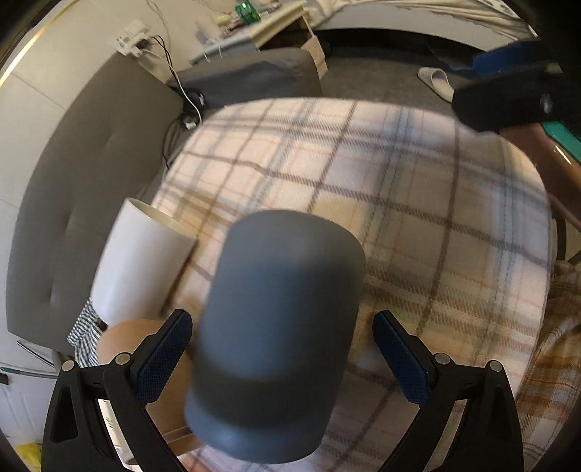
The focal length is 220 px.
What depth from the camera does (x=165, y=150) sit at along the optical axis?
2.169 ft

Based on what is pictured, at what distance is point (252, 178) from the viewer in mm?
182

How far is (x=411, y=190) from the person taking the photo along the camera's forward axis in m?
0.124

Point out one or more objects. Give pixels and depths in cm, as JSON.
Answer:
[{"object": "white cup", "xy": [142, 261], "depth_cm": 13.7}, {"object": "plaid-covered table", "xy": [418, 218], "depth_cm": 11.8}, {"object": "brown cup", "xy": [120, 345], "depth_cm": 10.4}, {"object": "grey cup", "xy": [280, 327], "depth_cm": 7.0}]

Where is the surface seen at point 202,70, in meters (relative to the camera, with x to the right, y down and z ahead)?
(-0.253, -0.565, 0.508)

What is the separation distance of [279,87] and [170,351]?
23.33 inches

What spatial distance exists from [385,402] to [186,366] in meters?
0.123

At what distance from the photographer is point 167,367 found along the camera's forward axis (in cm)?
7.8

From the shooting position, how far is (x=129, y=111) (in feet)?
1.685

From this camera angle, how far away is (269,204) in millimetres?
166

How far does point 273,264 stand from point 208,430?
0.071 m

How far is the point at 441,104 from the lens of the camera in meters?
0.604

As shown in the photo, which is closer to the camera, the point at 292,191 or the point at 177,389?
the point at 177,389

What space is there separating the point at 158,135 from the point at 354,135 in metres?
0.750

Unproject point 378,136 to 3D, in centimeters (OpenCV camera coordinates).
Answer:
(7.4, -8.6, 14.4)

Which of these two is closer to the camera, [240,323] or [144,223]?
[240,323]

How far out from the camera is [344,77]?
85.4cm
